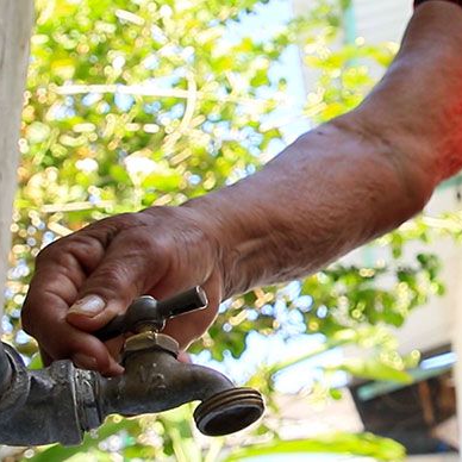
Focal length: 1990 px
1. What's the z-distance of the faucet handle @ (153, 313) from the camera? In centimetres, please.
Close to 96.2 cm.
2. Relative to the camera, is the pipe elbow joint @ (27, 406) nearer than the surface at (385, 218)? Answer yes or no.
yes
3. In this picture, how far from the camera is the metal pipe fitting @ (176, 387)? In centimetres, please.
Depth: 94.1 cm.
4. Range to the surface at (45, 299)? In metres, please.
The depth is 1.005 m.
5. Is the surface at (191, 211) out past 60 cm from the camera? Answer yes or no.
yes
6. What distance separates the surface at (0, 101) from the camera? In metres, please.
Somewhere near 1.404 m.
